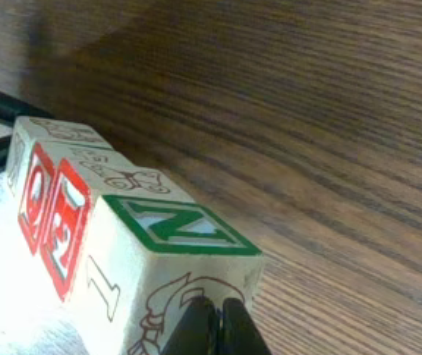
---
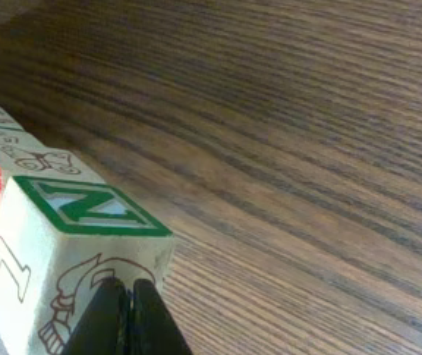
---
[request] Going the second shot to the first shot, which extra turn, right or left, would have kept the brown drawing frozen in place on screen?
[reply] right
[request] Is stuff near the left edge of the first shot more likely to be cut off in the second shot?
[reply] yes
